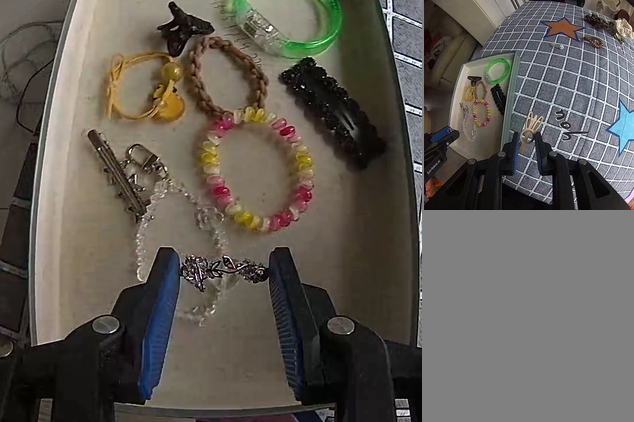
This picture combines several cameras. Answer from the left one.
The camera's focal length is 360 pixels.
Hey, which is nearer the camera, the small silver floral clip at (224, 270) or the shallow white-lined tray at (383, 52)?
the small silver floral clip
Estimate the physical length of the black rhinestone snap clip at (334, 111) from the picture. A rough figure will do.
83 mm
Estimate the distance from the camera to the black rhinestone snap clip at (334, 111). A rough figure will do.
222 mm
